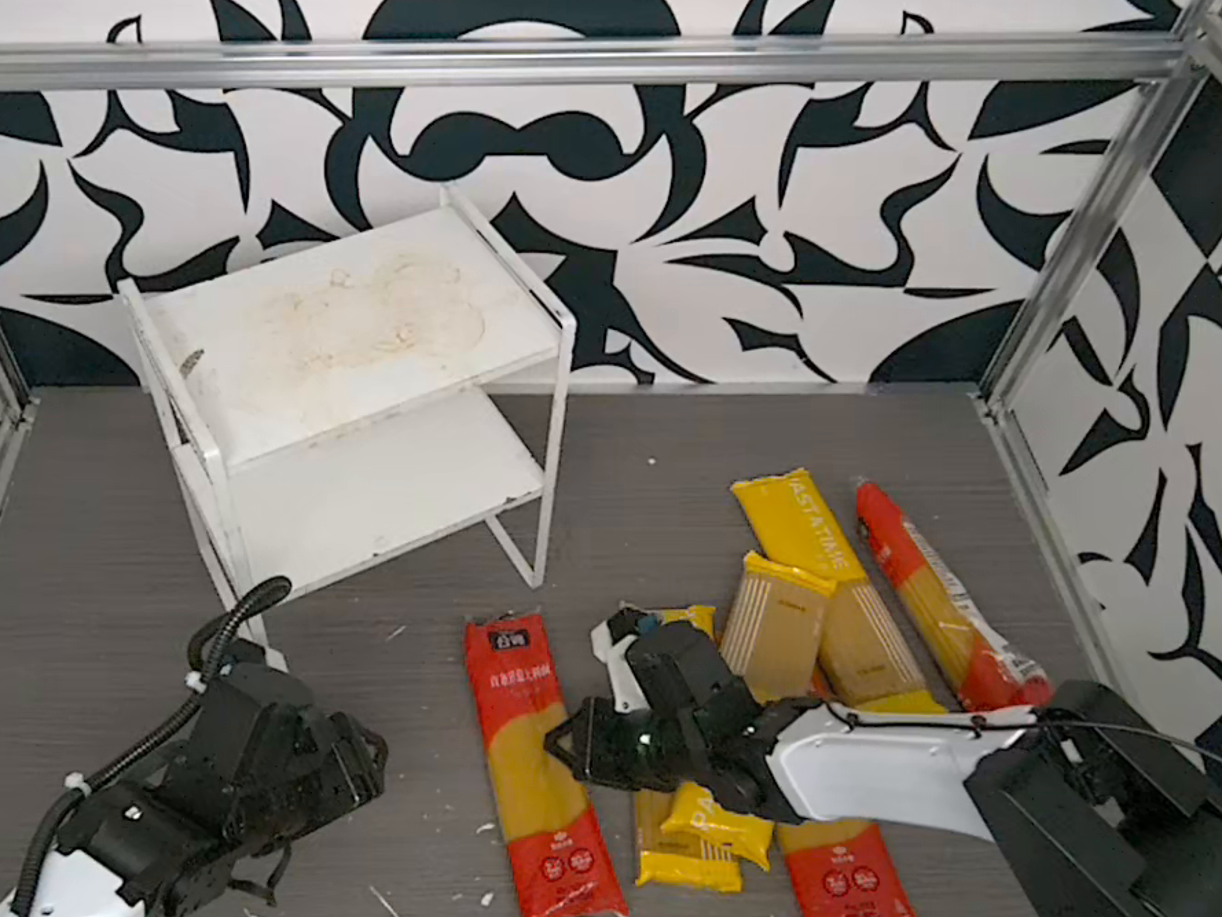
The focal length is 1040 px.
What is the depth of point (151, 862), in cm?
56.6
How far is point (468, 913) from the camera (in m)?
0.86
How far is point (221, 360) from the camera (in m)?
0.80
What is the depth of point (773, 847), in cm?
86.6
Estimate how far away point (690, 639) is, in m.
0.75
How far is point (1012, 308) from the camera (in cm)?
120.9
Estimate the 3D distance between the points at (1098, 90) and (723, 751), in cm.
77.0
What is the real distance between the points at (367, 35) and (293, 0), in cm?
7.2
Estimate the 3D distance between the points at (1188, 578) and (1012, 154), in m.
0.44
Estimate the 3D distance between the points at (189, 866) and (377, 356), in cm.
39.9
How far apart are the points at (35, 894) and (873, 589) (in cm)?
81.7
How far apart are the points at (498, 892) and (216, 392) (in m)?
0.47
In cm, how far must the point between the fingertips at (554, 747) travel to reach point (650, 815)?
10.3
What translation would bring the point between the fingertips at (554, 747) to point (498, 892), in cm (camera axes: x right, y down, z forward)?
-5.3, 10.5, -6.8
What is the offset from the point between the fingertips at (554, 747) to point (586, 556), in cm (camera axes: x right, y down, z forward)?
4.8, -16.2, 16.8
